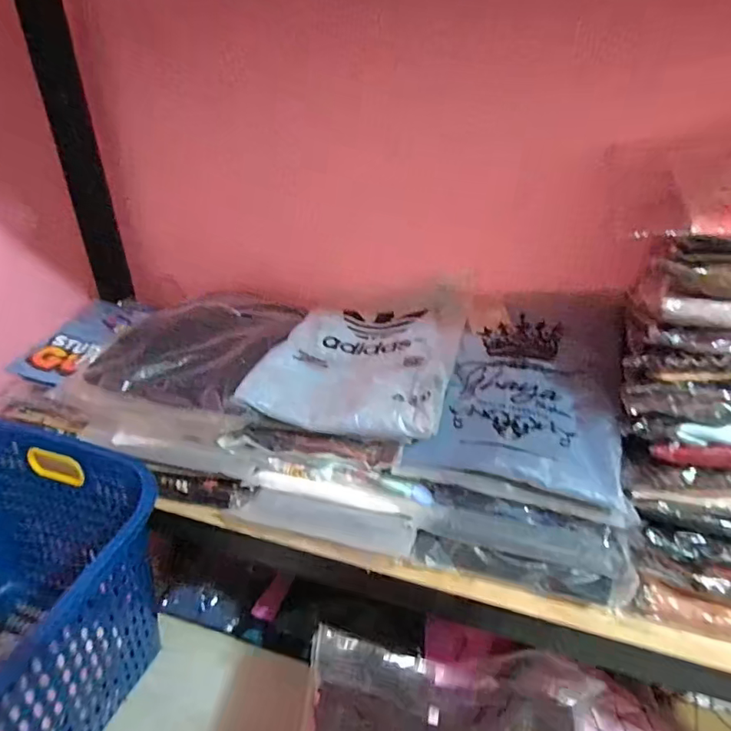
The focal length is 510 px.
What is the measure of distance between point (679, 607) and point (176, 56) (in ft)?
3.639

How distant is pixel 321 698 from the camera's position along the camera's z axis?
0.500 metres

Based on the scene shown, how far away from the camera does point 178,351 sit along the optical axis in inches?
28.58

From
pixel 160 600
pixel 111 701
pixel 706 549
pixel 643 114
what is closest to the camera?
pixel 706 549

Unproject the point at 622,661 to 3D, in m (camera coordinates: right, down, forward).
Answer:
(0.524, 0.604, 1.036)

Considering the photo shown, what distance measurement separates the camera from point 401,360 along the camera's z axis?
72.4 cm

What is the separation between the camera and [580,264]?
82.8 centimetres

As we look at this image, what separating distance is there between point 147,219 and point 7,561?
644 mm

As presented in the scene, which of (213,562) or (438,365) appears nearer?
(438,365)

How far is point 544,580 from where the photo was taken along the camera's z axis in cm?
62.1

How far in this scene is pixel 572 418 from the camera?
2.059 feet

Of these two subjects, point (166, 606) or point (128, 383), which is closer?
point (128, 383)

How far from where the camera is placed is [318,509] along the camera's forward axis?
0.699m

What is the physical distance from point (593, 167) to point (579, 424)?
0.413 meters

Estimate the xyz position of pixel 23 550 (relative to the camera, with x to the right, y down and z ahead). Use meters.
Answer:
(-0.550, 0.297, 0.817)

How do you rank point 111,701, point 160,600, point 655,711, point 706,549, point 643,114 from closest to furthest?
1. point 706,549
2. point 111,701
3. point 643,114
4. point 655,711
5. point 160,600

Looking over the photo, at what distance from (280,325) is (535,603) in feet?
1.733

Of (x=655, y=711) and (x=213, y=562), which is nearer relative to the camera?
(x=655, y=711)

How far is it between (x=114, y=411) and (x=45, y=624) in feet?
1.006

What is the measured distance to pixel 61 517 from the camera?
0.846m

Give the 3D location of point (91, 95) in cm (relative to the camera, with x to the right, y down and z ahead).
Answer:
(-46.3, -45.6, 85.8)

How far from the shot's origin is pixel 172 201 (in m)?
1.001

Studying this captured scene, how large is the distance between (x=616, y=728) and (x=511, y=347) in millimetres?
777
